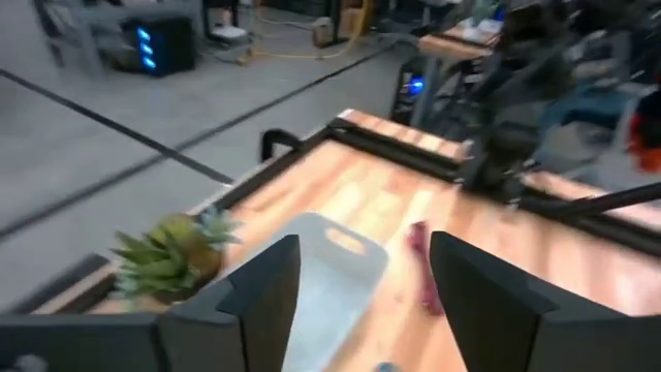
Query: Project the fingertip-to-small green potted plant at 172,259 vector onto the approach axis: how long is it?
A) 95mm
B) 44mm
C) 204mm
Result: C) 204mm
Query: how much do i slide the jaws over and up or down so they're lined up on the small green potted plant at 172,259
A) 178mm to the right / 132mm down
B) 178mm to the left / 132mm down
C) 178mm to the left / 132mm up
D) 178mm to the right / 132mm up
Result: B) 178mm to the left / 132mm down
